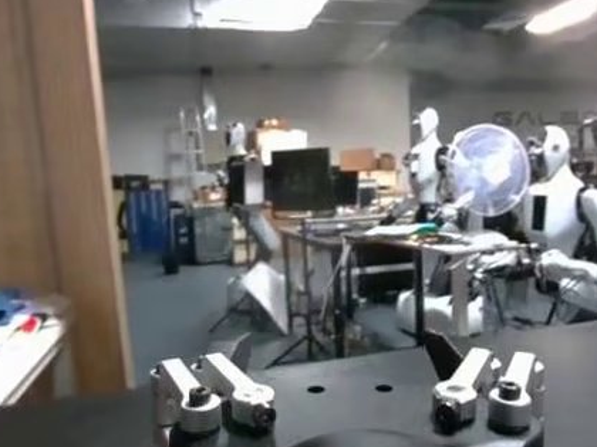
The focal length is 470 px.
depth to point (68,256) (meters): 1.2
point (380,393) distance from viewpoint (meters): 0.6
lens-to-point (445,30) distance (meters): 7.1
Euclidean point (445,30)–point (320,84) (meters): 2.1
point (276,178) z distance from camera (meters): 2.4
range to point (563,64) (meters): 6.9
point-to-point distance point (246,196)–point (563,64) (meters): 6.2
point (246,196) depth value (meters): 3.1
